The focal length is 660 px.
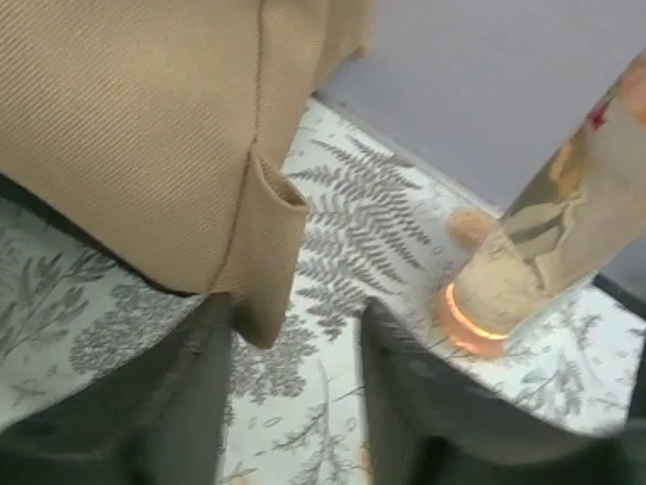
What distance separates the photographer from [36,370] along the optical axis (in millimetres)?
280

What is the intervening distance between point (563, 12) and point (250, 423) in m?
0.311

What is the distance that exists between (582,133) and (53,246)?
248 mm

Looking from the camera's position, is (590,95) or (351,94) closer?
(590,95)

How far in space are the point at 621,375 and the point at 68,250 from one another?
0.318 meters

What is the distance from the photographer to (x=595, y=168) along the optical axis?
27.0 centimetres

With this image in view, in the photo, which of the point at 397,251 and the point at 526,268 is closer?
the point at 526,268

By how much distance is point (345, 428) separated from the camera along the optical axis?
1.030 ft

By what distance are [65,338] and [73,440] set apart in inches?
9.55

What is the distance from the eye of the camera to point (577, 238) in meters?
0.286

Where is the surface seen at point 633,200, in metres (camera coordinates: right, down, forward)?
(0.124, -0.017, 0.267)

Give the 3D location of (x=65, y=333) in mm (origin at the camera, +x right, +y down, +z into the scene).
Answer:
(-116, 41, 295)

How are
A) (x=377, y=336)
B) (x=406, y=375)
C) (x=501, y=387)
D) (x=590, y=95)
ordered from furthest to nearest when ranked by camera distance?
(x=590, y=95), (x=501, y=387), (x=377, y=336), (x=406, y=375)

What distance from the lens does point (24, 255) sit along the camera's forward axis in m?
0.311

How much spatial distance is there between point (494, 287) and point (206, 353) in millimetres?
233

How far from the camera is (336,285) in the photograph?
36.4 cm

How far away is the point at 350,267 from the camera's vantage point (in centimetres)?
37.5

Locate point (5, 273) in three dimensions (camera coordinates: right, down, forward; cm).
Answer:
(-14.8, 1.5, 30.2)

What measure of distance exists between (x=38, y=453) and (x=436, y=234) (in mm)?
382

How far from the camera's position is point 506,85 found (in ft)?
1.500

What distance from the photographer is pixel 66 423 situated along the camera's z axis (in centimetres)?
7.6

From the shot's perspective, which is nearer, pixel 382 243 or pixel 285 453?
pixel 285 453

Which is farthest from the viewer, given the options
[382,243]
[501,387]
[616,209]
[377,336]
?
[382,243]
